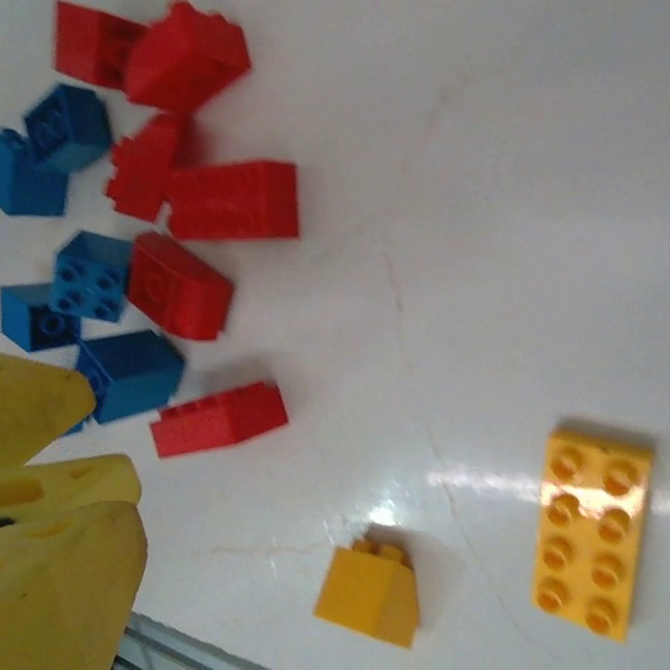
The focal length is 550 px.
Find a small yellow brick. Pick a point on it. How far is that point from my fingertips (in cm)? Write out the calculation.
Where the fingertips would meet: at (415, 531), depth ≈ 9.4 cm
Small yellow brick: at (369, 593), depth ≈ 21.5 cm
Forward = object depth - fingertip depth = 21.5 - 9.4 = 12.1 cm
Right of the fingertips ≈ -1.7 cm
Down from the fingertips ≈ 6.8 cm
Straight-line distance = √(forward² + right² + down²) = √(12.1² + (-1.7)² + 6.8²) = 14.0 cm
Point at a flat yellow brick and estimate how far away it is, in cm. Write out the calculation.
Location: (591, 531)
Opposite edges: (576, 622), (602, 437)
Apparent size = √((602 - 576)² + (622 - 437)²) = 187 px
Physical size ≈ 6.2 cm
Depth = focal length × physical size / apparent size = 550 × 6.2 / 187 = 18.2 cm
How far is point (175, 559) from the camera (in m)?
0.336
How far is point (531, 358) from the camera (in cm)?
18.5
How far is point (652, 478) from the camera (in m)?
0.169
